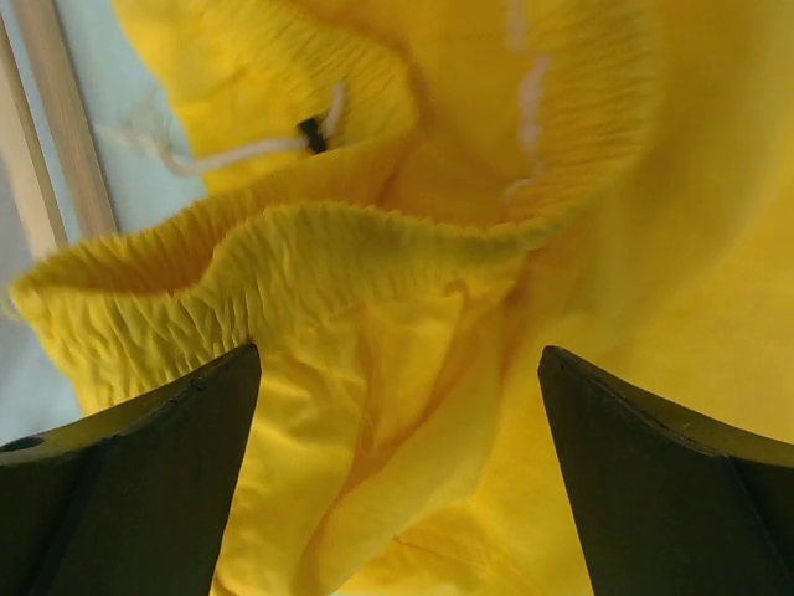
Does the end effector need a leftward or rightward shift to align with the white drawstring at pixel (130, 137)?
Left.
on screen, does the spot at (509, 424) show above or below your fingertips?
Below.
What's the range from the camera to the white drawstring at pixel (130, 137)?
0.250 m.
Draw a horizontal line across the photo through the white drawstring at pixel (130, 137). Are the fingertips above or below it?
Below.
